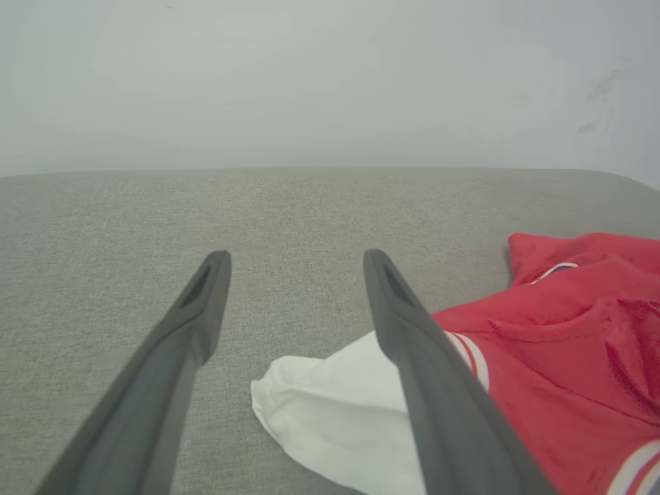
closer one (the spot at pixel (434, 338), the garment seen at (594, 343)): The spot at pixel (434, 338).
